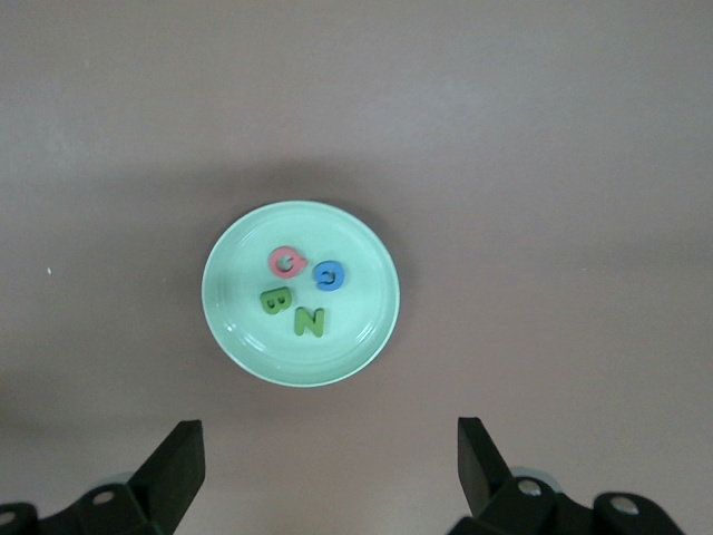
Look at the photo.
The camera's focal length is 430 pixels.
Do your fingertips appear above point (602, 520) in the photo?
yes
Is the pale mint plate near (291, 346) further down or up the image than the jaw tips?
up
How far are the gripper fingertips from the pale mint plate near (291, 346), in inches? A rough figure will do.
12in
